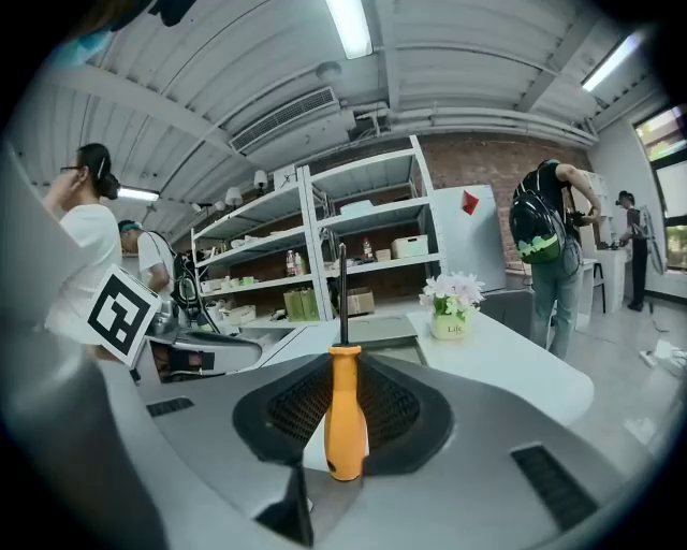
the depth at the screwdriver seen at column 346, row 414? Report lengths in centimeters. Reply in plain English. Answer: Measured from the camera, the screwdriver seen at column 346, row 414 is 9.5cm away.
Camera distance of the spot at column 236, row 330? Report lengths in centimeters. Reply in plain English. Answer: From the lens, the spot at column 236, row 330 is about 204.2cm away.
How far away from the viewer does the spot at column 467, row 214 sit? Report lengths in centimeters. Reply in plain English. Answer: Measured from the camera, the spot at column 467, row 214 is 102.4cm away.
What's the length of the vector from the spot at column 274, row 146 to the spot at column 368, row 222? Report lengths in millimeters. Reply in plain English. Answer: The spot at column 368, row 222 lies at a distance from the spot at column 274, row 146 of about 1419mm.
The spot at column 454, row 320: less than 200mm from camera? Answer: no
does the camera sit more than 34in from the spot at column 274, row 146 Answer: yes
